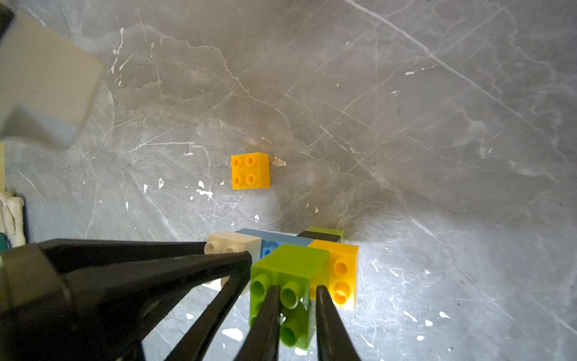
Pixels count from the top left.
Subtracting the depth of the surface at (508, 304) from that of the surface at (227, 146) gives 6.9 centimetres.
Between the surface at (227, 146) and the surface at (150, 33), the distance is 16.8 centimetres.
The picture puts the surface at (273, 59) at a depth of 18.8 centimetres.
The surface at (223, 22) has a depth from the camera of 20.5 centimetres.
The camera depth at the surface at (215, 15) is 20.8 centimetres.
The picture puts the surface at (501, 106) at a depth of 13.6 centimetres.
